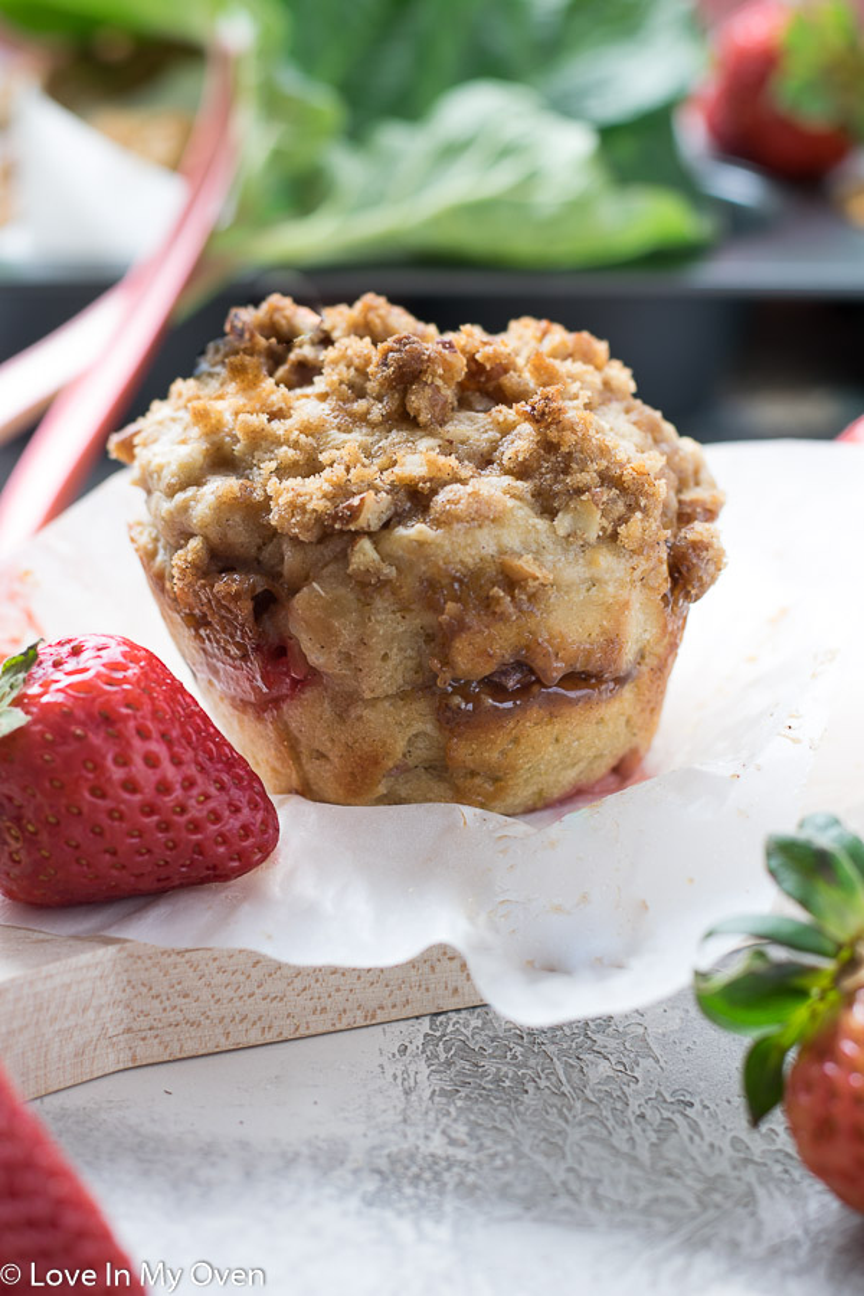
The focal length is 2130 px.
The true width of the strawberry leaf at x=759, y=992 is 0.9 cm.
Measured across, the muffin at x=424, y=553 comes to 7.4 cm.
The distance between the camera and the muffin at x=424, y=553 comes out to 25.2 cm.
Comparing how far the green leaf at x=480, y=195 and the strawberry leaf at x=759, y=992 are from the camera, the farther is the green leaf.
